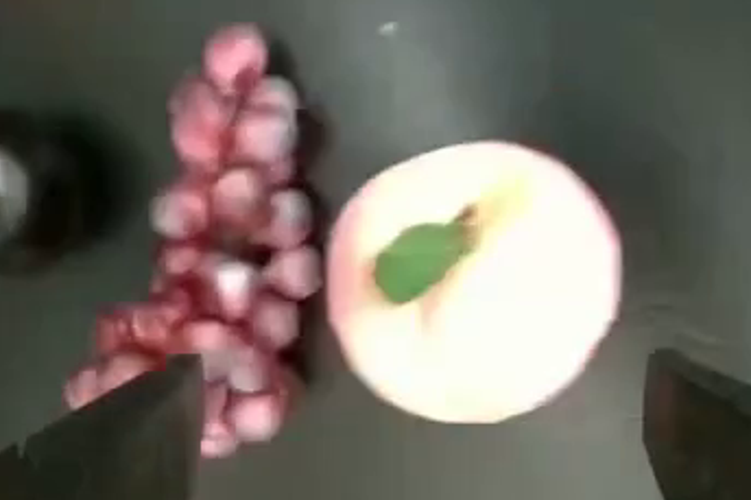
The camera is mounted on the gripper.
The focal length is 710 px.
fingers to the green leaf at (420, 263) forward along the approach axis (centimetres): 5.1
